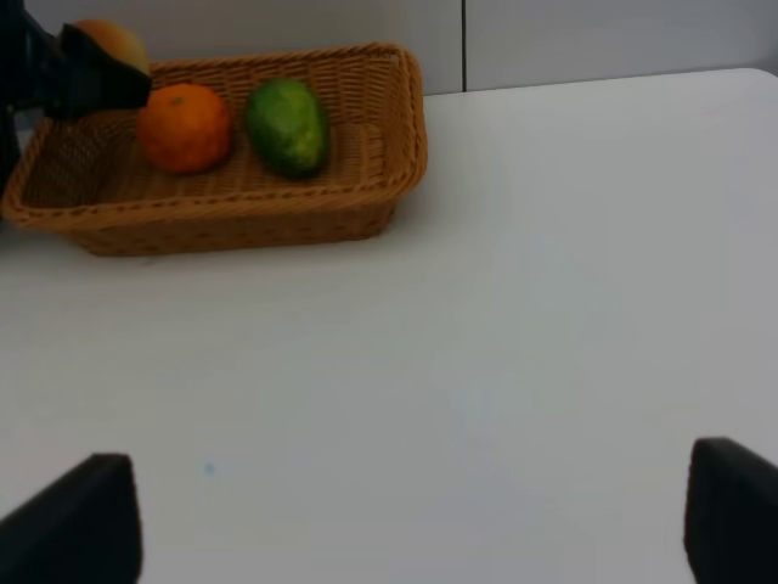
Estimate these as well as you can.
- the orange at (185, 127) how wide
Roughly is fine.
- Around 0.07 m.
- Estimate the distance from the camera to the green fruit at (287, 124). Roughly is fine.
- Around 0.56 m.
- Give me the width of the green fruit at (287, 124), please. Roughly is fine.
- Around 0.06 m.
